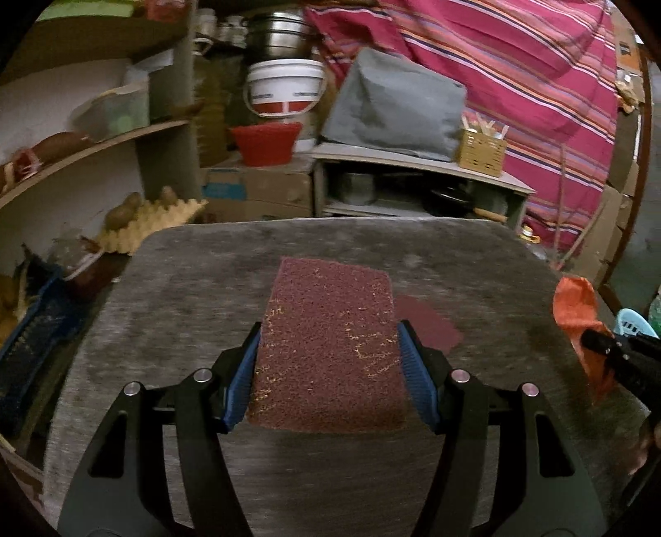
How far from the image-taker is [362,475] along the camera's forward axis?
0.439 ft

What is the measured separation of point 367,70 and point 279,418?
2.986 feet

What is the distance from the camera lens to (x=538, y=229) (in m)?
1.083

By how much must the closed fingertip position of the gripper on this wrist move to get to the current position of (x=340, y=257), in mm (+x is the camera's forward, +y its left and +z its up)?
(221, -14, 44)

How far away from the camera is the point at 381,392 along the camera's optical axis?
0.287 feet

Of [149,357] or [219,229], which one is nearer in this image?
[149,357]

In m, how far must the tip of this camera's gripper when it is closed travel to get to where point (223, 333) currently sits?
0.157

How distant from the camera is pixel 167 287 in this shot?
28.4cm

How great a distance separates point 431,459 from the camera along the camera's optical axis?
139 millimetres

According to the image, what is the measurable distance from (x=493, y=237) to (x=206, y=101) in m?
0.899

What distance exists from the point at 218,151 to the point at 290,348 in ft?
2.915

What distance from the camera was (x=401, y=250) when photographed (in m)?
0.371

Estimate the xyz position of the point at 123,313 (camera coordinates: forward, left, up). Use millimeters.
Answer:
(238, 260, -63)

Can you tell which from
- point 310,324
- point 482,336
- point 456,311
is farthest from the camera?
point 456,311

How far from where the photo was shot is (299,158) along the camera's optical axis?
0.777m

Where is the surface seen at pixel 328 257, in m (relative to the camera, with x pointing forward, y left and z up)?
(0.348, 0.002, 0.008)

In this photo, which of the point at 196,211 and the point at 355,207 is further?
the point at 355,207

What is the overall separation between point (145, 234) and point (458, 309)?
27.13 inches

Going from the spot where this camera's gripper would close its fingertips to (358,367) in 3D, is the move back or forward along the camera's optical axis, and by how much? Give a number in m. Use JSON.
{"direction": "back", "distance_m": 0.036}

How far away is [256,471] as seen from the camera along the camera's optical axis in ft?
0.434

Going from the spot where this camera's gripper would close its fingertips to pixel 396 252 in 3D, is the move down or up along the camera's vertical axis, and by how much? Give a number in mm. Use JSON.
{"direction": "up", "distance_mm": 52}

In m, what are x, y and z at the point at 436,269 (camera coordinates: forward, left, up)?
(0.336, -0.147, -0.007)

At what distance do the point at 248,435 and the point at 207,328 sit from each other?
0.124 m

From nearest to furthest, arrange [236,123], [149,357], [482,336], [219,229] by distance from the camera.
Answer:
[149,357]
[482,336]
[219,229]
[236,123]

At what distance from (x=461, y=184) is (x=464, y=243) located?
2.028ft

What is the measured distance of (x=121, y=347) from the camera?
0.653 feet

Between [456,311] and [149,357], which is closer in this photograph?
[149,357]
